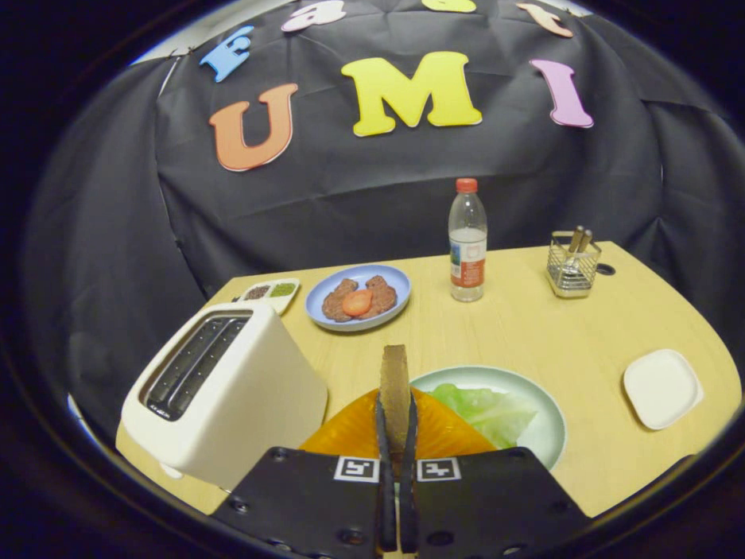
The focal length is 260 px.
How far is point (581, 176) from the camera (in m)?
0.615
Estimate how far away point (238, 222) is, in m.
0.691
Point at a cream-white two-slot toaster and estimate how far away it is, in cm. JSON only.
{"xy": [226, 398], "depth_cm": 12.1}
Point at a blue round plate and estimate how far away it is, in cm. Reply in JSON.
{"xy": [364, 271], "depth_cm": 57.0}
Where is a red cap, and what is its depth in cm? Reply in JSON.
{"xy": [467, 186], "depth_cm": 36.2}
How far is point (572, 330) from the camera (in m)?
0.335
